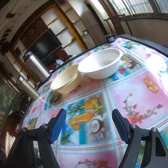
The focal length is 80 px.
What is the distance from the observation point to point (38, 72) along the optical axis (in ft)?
1.867

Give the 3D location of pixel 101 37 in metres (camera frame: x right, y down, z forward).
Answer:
(0.464, -1.334, 1.974)

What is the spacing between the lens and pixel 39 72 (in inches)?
22.67

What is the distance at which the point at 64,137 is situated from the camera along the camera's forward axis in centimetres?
15.9

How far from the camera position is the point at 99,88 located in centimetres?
22.0

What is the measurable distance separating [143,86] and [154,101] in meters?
0.046

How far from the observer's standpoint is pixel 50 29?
1.709m

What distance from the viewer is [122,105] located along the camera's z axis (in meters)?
0.148

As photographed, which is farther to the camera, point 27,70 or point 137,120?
point 27,70

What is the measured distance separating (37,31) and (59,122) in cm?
277.9

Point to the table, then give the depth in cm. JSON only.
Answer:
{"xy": [144, 93], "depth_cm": 13.2}

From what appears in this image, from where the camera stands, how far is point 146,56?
0.648 ft

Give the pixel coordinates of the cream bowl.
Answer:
[65, 81]

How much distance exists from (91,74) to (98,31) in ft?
7.366

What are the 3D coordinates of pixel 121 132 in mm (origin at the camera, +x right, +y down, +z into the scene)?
(41, 53, 69)

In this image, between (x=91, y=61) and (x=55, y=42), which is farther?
(x=55, y=42)

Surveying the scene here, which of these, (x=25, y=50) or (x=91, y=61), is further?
(x=25, y=50)

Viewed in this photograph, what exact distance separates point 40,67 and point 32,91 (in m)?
0.219

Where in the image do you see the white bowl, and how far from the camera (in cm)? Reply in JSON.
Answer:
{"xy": [101, 64], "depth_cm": 30.0}

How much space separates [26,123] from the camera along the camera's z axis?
1.032 ft
